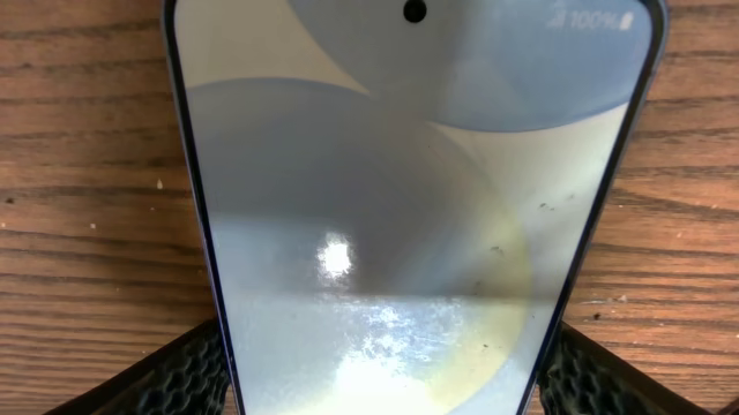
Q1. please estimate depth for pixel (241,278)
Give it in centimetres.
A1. Around 7.8 cm.

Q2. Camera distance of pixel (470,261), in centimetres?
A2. Around 7.5 cm.

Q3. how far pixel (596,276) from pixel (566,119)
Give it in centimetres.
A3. Around 4.4 cm.

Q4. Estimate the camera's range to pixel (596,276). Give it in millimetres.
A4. Around 87 mm.

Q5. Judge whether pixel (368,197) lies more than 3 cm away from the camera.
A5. Yes.

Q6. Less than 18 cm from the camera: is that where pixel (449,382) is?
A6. Yes.

